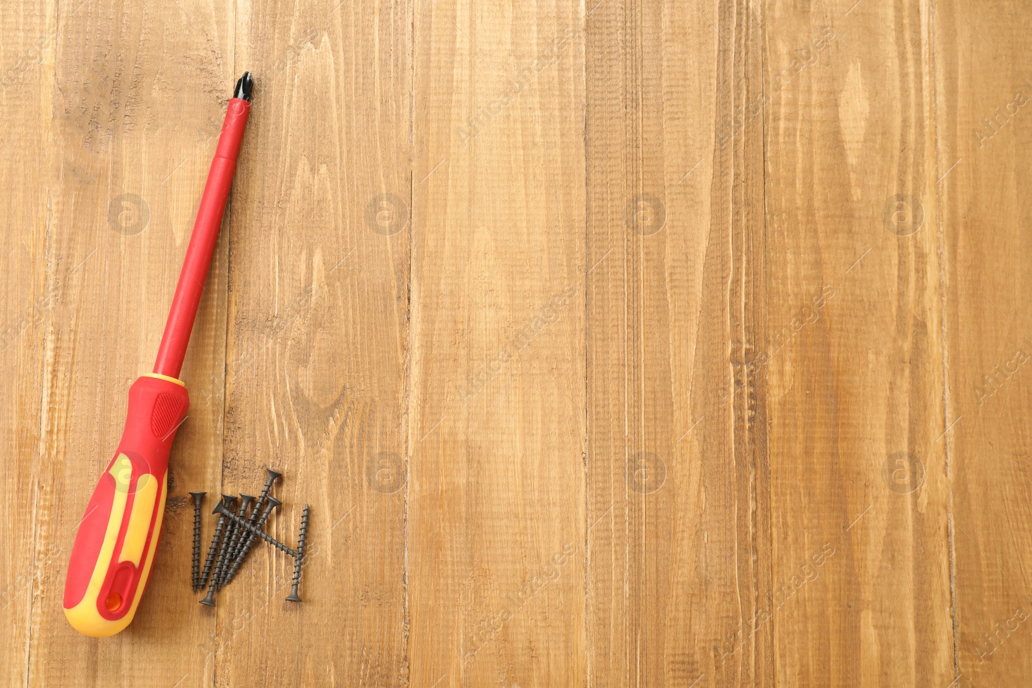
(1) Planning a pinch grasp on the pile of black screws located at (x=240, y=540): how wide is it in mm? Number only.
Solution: 51
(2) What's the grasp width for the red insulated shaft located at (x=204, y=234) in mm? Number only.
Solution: 9
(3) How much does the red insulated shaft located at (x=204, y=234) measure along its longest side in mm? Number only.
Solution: 117
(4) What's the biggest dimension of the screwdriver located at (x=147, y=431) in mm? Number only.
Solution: 206
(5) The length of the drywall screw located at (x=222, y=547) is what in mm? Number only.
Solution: 42
